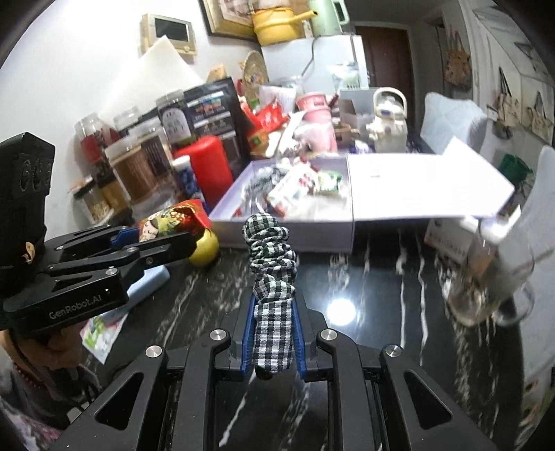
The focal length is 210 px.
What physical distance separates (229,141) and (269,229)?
40.6cm

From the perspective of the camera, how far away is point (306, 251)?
0.318 metres

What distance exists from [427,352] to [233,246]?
32.3cm

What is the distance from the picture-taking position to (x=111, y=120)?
1.052 feet

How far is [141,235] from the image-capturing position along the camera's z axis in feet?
0.440

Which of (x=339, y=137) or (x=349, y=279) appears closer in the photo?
(x=349, y=279)

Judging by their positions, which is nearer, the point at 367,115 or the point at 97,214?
the point at 97,214

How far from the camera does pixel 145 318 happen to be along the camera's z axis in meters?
0.271

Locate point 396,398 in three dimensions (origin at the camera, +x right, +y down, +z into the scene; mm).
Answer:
(38, 49, 43)

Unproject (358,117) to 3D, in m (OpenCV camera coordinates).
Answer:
(0.252, -0.352, 0.526)

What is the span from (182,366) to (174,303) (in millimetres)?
258

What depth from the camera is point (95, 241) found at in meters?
0.128

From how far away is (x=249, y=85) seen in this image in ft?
1.980

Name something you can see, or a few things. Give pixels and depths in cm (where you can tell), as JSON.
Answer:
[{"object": "glass mug", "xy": [486, 278]}, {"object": "packet", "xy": [170, 222], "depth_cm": 13.6}, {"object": "marble table", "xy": [382, 295], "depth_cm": 23.5}, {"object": "black-and-white checked scrunchie", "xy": [272, 264], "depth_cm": 11.2}]

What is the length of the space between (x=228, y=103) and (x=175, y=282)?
39.3 centimetres

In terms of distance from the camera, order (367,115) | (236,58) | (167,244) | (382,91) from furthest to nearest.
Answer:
1. (236,58)
2. (367,115)
3. (382,91)
4. (167,244)

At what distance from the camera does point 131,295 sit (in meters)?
0.277

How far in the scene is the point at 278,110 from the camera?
1.738 ft
